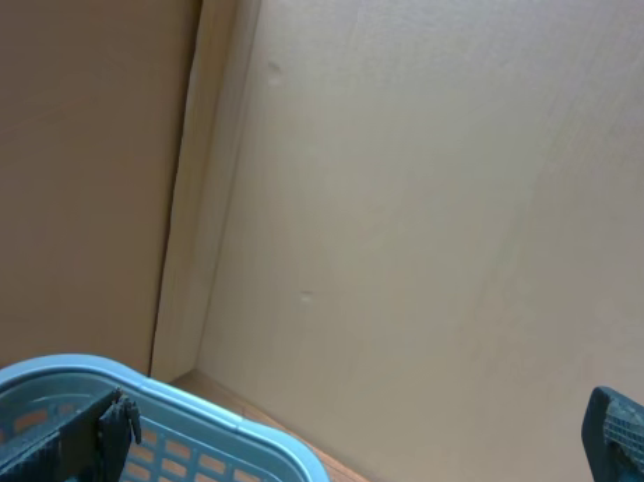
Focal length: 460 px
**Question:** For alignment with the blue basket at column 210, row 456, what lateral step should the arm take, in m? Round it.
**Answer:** Around 0.13 metres to the left.

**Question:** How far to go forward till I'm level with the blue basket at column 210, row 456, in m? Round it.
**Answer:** Roughly 0.21 metres ahead of the tips.

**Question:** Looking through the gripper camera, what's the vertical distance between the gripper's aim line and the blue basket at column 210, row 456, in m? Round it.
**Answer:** You need 0.27 metres down.

